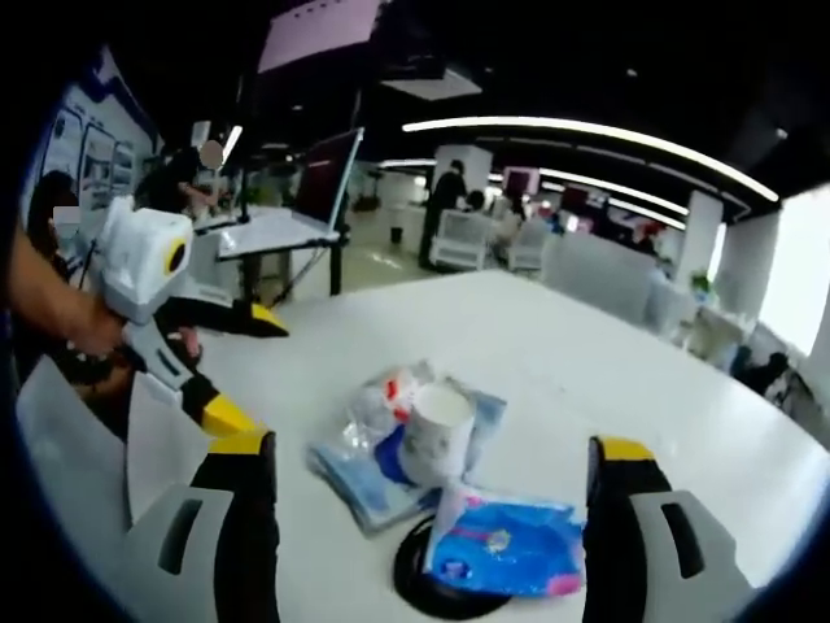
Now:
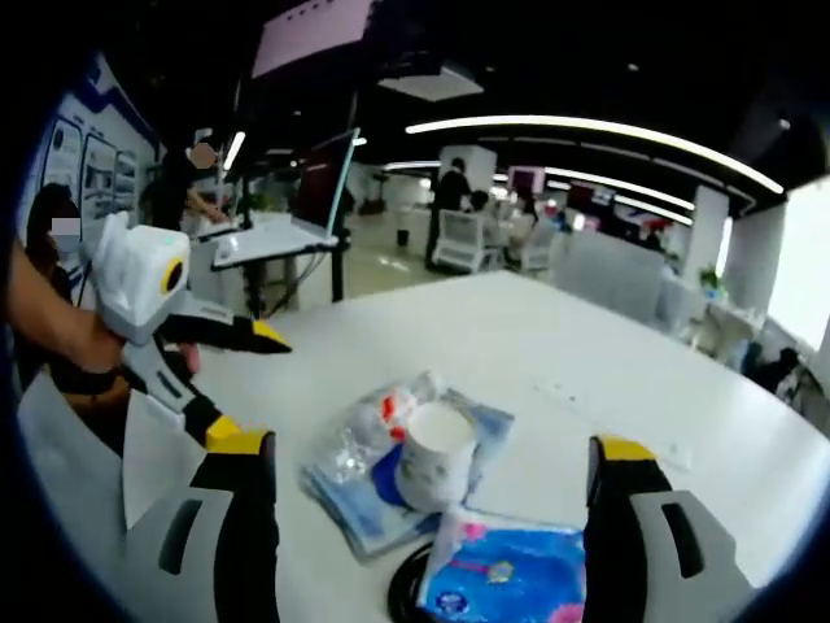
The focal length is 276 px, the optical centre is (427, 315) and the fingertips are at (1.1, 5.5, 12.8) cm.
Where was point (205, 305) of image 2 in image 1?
[205, 288]
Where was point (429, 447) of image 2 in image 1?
[434, 420]
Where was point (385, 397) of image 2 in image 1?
[389, 380]
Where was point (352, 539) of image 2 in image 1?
[358, 513]
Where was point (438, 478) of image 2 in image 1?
[441, 451]
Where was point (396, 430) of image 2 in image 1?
[398, 411]
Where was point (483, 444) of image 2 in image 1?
[479, 426]
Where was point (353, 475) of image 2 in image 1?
[358, 454]
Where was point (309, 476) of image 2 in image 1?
[316, 454]
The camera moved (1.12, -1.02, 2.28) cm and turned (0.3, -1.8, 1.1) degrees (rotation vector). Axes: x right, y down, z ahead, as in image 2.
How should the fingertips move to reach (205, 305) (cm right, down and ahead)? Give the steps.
In image 1: (205, 288)
Lens distortion: too large to triangulate
Depth by eye ≈ 18.9 cm
Right of the camera ≈ -20.0 cm
Down from the camera ≈ -0.9 cm
Offset = (right, down, depth) - fingertips = (-20.0, -0.9, 18.9) - (1.1, 5.5, 12.8) = (-21.1, -6.4, 6.1) cm
Would closing now pinch that exact spot? no
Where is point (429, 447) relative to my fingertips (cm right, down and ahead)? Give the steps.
In image 1: (434, 420)
Lens distortion: too large to triangulate
Depth by eye ≈ 17.3 cm
Right of the camera ≈ 0.2 cm
Down from the camera ≈ 9.0 cm
Offset = (right, down, depth) - fingertips = (0.2, 9.0, 17.3) - (1.1, 5.5, 12.8) = (-0.9, 3.5, 4.5) cm
Would closing now pinch that exact spot? no
